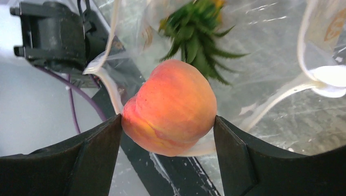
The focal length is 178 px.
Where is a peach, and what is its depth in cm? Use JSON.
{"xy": [171, 106], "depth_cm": 12.2}
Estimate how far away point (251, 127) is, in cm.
27.7
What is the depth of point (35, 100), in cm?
42.5
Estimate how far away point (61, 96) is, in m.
0.398
